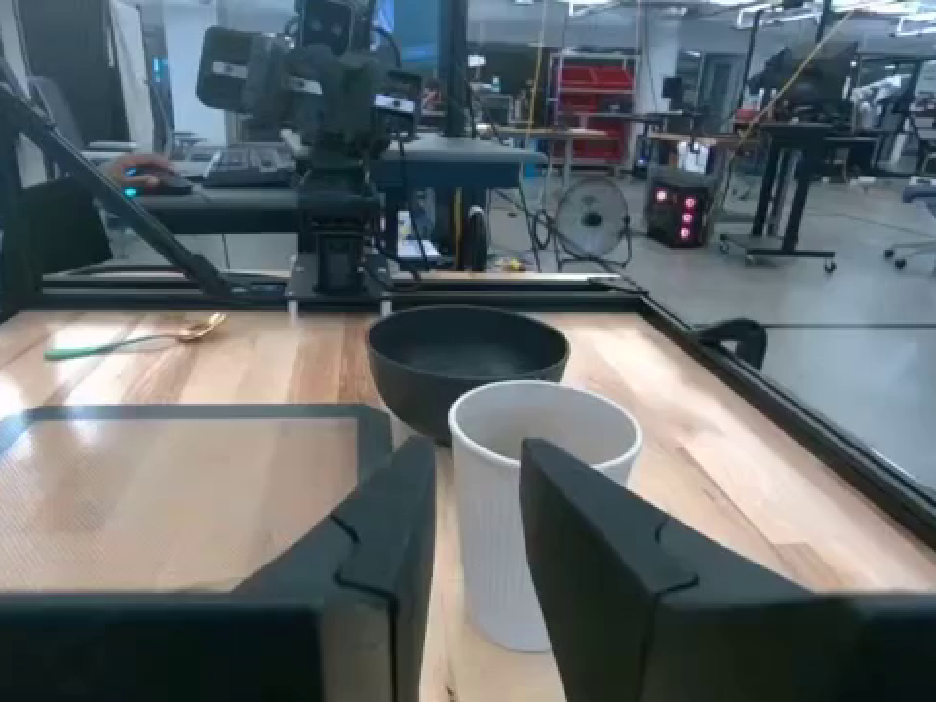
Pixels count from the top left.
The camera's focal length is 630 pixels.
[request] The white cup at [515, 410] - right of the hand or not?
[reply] yep
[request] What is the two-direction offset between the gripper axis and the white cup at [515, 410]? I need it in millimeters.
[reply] right 38 millimeters and down 82 millimeters
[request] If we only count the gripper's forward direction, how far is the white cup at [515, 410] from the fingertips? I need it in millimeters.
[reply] about 190 millimeters
